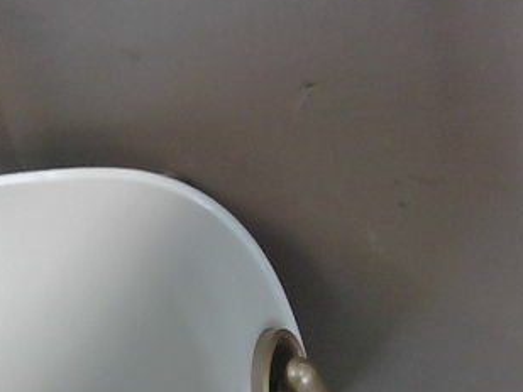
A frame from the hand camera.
the spot at pixel (19, 279) / the spot at pixel (215, 385) distance (millimetres): 53
the spot at pixel (350, 159) range from camera (millimetres): 231
viewer distance to the spot at pixel (215, 385) (millimetres): 188
range to the spot at pixel (153, 355) (millimetres): 175
measured depth of the spot at pixel (417, 17) (millimetres): 209
Euclidean the spot at pixel (285, 355)–the spot at pixel (350, 159) (millimetres): 61
